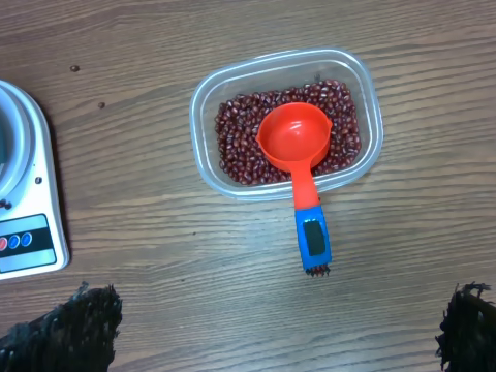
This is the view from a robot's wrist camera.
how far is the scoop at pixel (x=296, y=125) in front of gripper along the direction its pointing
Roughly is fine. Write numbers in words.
Twenty-four centimetres
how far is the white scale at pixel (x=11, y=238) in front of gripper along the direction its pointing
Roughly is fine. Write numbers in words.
Twenty-three centimetres
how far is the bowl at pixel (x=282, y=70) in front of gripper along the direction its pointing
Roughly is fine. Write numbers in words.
Twenty-four centimetres
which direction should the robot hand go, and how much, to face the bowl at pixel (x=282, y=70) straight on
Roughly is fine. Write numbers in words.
Left: zero centimetres, up: four centimetres
